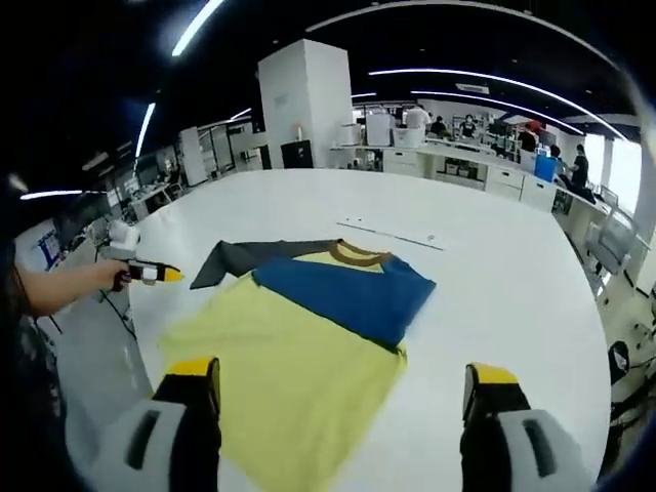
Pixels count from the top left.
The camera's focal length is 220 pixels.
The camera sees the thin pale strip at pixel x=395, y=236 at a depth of 50 cm.
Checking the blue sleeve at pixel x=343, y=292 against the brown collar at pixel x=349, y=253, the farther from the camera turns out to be the brown collar.
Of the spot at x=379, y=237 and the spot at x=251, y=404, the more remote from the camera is the spot at x=379, y=237.
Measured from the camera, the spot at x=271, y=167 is 306 cm away.
